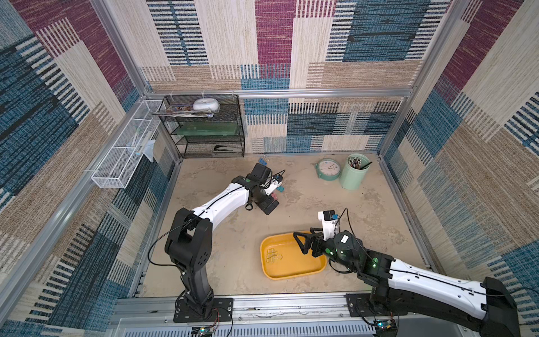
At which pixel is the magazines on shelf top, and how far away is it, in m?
(184, 110), 0.933 m
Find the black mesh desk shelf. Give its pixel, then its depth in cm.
(201, 126), 104.8 cm
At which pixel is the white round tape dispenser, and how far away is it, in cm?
(203, 105), 90.8 cm
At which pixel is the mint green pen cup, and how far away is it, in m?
(352, 176), 0.990 m
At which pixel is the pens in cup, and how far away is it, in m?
(356, 163), 0.951 m
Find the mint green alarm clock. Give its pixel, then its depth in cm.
(326, 169), 112.5 cm
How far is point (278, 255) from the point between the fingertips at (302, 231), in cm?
18.3
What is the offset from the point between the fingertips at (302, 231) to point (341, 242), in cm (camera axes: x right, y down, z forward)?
8.0, -2.0, -18.4
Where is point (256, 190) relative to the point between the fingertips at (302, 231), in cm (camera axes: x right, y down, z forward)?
-15.7, -15.1, -7.6
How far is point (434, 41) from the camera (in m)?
0.814
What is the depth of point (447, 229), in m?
0.815
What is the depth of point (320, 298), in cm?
78.8
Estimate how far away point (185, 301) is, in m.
0.652
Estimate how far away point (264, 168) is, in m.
0.737
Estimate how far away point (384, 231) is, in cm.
93.5
